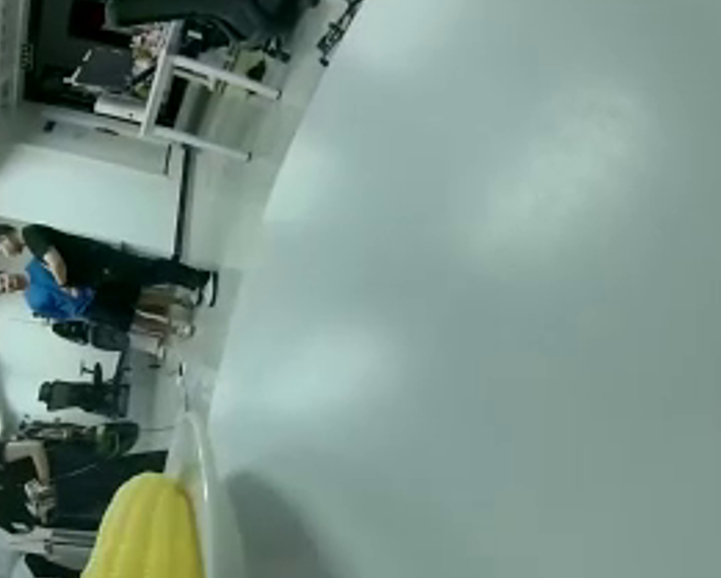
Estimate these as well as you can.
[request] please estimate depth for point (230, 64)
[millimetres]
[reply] The camera is 2892 millimetres from point (230, 64).
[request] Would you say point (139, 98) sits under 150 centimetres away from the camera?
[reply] no
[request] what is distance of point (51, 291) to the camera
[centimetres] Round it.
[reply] 238 centimetres from the camera.
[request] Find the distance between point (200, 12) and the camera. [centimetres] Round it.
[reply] 135 centimetres from the camera.
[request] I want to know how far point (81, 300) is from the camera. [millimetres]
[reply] Roughly 2459 millimetres from the viewpoint.
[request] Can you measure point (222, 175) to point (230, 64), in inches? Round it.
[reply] ~33 inches
